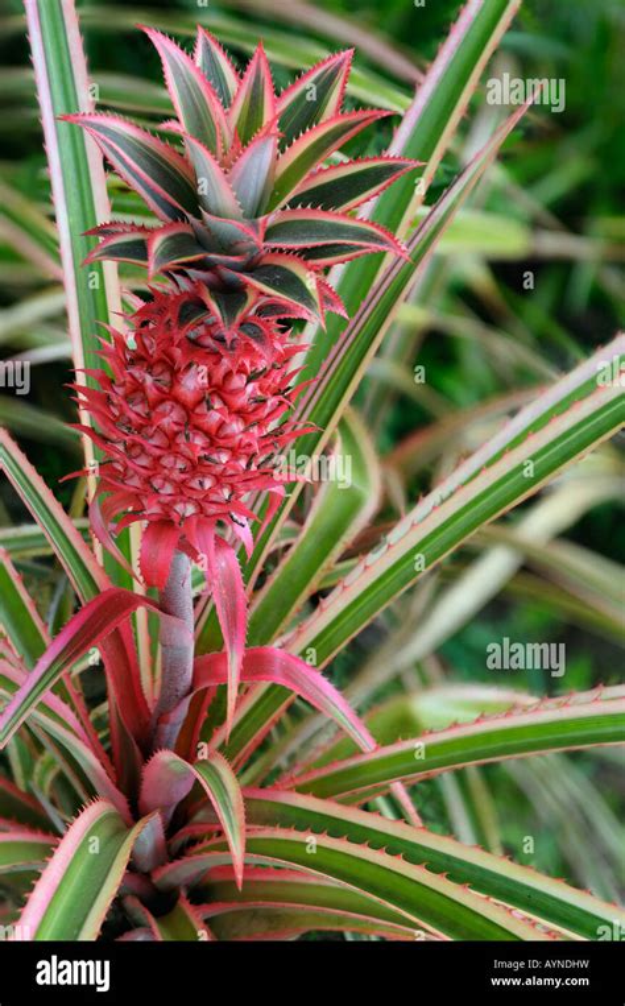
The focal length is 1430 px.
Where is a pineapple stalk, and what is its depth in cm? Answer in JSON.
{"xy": [176, 650], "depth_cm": 69.0}
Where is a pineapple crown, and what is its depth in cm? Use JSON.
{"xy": [245, 181], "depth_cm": 61.7}
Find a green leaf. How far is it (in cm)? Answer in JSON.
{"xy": [368, 880], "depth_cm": 67.7}
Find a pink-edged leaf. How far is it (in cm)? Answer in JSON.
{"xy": [292, 905], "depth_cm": 72.3}
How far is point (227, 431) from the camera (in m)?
0.62
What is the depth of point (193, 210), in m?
0.64
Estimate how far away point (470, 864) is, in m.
0.69
